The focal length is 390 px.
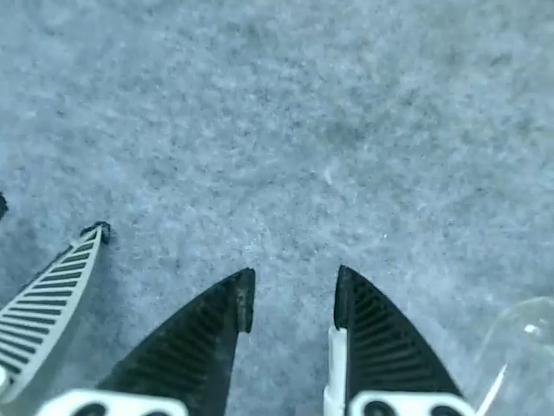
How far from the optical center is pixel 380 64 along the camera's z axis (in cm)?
13.7

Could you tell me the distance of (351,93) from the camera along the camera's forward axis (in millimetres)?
140

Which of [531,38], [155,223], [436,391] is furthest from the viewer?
[155,223]

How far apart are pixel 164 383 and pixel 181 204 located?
0.08m

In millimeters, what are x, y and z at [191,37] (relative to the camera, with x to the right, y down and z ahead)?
(-35, -62, 143)

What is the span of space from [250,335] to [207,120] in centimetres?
8.8

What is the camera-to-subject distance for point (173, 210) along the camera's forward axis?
156 mm

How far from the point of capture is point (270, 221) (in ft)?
0.50

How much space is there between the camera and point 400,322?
0.328 feet

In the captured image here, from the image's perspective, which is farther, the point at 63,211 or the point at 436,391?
the point at 63,211

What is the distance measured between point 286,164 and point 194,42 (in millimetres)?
56

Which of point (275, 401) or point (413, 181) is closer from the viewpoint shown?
point (413, 181)

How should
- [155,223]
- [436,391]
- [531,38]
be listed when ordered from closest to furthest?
[436,391] → [531,38] → [155,223]

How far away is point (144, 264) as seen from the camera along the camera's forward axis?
0.16m

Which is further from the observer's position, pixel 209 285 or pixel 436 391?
pixel 209 285

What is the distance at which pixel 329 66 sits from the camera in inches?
5.47

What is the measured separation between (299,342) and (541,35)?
5.53 inches

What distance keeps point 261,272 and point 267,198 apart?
0.099 ft

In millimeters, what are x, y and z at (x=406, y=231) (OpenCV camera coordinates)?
(45, 9, 146)

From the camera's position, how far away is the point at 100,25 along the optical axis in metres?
0.15

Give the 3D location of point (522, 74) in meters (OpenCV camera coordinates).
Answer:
(0.080, -0.045, 0.132)

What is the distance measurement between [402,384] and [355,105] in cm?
9.4

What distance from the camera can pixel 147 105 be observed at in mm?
149
